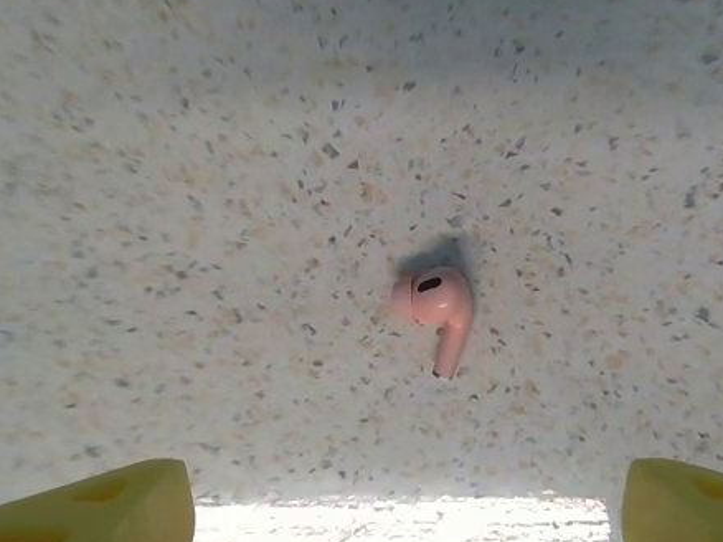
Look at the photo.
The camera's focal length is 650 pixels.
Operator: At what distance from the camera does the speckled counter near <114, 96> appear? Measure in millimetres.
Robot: ~191 millimetres
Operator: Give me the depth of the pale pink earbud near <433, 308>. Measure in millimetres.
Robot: ~170 millimetres
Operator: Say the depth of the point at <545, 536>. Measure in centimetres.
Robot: ~18.9 centimetres
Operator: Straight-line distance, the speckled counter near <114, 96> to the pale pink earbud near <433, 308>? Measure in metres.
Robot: ~0.111 metres
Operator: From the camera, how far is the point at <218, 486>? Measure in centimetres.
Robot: ~20.6 centimetres
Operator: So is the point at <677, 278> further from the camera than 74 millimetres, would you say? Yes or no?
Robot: Yes
